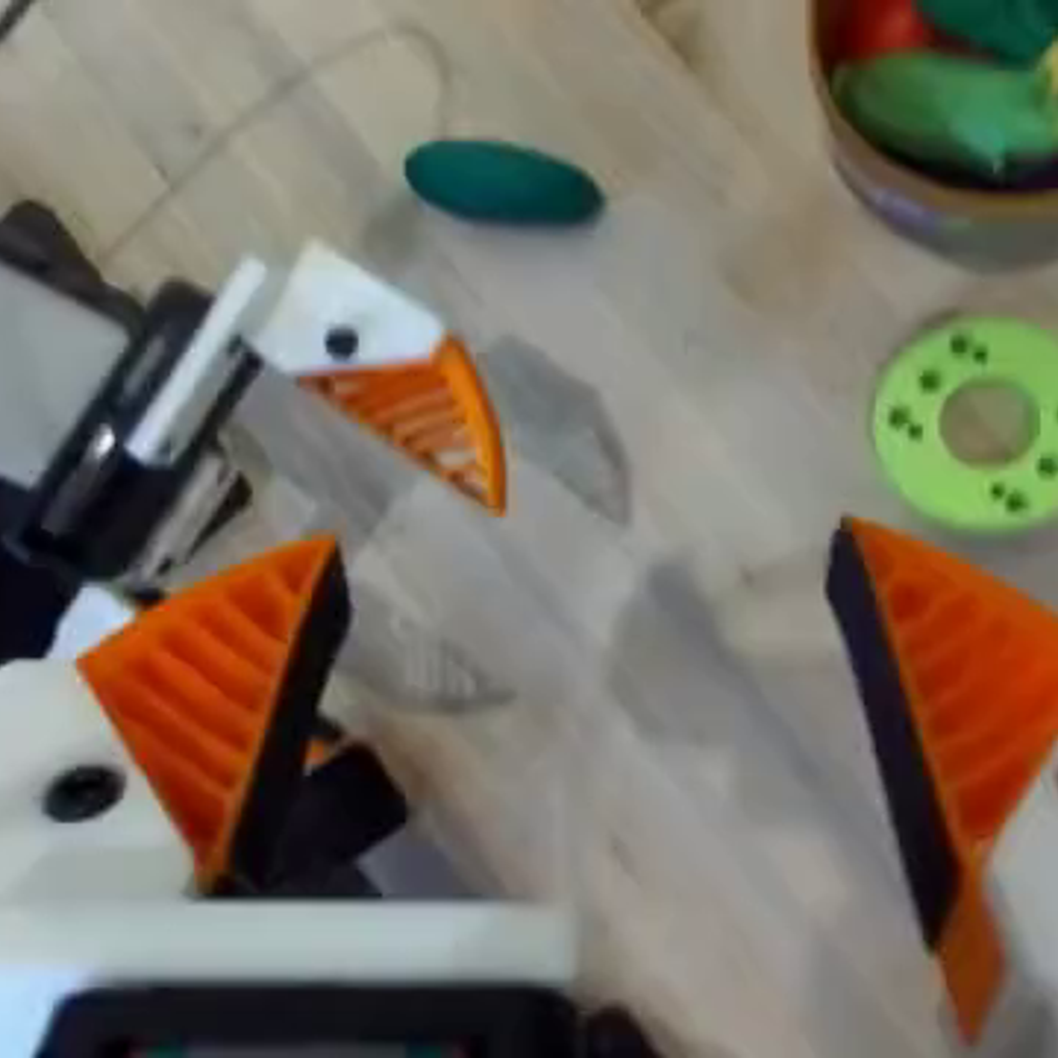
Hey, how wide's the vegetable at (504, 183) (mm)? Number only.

35

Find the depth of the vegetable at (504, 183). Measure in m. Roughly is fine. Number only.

0.47

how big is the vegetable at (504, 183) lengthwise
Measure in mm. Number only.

92

